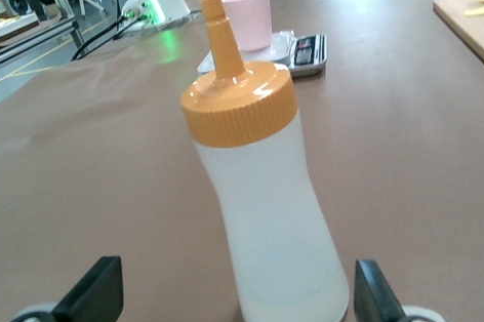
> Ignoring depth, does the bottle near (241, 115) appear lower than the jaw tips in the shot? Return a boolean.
false
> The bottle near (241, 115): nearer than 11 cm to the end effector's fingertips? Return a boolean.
true
